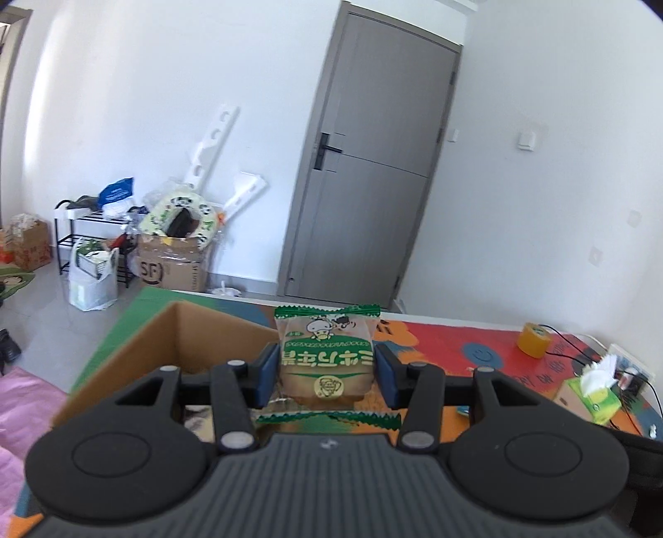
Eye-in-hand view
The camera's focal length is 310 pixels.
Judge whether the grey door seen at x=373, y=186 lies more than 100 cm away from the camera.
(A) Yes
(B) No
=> A
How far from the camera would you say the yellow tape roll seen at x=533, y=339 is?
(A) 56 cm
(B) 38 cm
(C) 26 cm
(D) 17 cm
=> A
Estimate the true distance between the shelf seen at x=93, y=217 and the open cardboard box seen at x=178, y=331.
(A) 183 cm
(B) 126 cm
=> A
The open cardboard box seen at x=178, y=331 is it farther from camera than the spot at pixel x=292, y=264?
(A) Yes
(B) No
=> B
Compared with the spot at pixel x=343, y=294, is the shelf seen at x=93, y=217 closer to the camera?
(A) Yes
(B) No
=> A
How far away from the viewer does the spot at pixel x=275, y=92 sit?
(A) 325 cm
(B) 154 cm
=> B
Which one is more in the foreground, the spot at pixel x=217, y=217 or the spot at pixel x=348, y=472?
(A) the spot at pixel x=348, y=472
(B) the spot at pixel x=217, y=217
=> A
